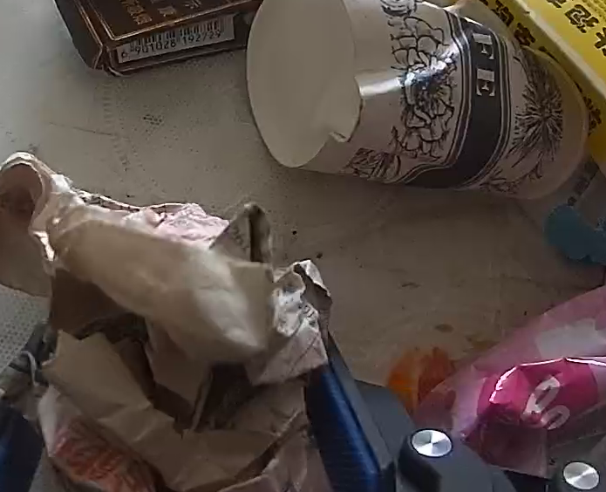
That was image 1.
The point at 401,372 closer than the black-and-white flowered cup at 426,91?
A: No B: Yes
A

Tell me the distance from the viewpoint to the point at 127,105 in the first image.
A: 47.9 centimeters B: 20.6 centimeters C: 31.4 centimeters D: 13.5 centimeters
D

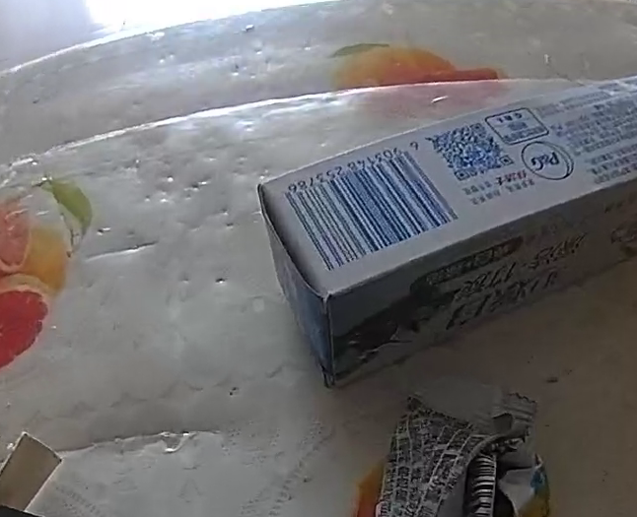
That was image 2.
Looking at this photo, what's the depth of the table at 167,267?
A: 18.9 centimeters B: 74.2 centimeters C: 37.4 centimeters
A

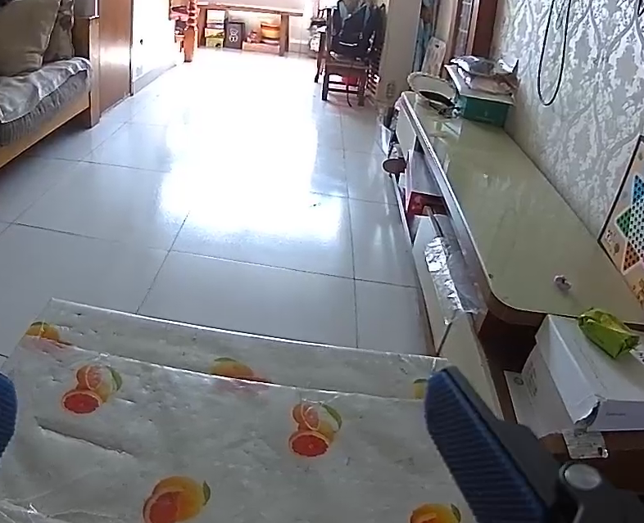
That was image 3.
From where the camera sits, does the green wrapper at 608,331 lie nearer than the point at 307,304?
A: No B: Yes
B

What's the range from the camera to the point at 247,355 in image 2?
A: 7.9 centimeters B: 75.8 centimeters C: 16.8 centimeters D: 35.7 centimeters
C

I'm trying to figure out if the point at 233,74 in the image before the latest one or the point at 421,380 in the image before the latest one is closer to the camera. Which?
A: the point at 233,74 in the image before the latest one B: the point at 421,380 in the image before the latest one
B

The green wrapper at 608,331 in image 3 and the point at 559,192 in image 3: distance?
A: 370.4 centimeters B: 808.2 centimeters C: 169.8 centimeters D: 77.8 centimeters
D

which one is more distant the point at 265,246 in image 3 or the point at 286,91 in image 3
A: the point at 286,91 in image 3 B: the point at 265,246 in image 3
A

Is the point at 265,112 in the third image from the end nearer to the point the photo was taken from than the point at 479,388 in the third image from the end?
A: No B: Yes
A

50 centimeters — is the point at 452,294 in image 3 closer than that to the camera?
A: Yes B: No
B

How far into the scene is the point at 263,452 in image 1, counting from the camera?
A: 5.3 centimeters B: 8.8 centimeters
B

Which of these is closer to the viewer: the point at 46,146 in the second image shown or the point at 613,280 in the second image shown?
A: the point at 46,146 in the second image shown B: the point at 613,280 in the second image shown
B

